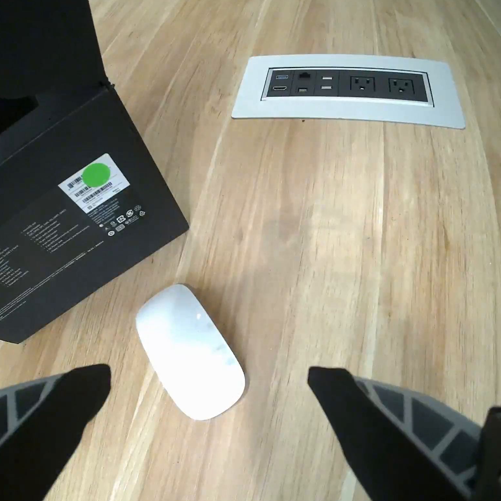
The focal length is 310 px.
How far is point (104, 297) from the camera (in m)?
0.299
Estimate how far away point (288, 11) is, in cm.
41.5
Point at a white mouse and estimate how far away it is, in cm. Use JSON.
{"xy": [198, 369], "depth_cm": 24.3}
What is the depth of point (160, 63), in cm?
43.3
